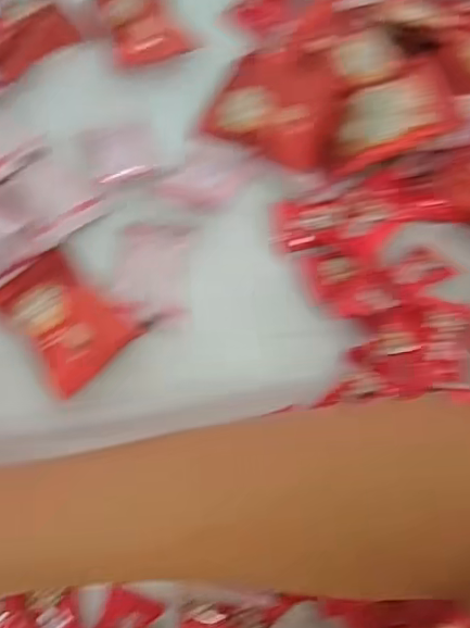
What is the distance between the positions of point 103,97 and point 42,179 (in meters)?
0.071

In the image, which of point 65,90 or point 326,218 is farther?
point 65,90

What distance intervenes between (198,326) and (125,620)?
14.8cm

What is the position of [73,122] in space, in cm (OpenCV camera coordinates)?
(-9.7, -11.4, 37.7)

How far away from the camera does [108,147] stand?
37.3 cm

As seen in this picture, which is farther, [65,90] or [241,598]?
[65,90]

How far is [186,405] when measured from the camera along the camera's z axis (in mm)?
316

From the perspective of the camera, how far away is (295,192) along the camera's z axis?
34.2cm

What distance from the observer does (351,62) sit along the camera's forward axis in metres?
0.359

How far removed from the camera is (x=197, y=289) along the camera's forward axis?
33.0cm

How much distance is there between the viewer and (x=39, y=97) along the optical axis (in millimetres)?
376

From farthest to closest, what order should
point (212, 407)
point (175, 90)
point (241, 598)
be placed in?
1. point (175, 90)
2. point (212, 407)
3. point (241, 598)

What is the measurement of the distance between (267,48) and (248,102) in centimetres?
5.1

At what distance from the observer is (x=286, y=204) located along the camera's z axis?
0.340m

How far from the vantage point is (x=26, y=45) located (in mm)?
382

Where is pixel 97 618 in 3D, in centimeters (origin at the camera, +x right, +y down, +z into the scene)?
(-6.3, 13.9, 26.7)

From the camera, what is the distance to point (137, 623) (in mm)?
261

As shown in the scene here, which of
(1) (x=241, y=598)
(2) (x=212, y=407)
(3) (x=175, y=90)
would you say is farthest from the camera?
(3) (x=175, y=90)

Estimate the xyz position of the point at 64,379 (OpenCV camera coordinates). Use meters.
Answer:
(-0.085, 0.033, 0.303)

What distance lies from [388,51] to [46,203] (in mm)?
209

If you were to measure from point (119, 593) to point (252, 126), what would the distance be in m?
0.252

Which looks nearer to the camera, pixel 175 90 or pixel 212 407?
pixel 212 407
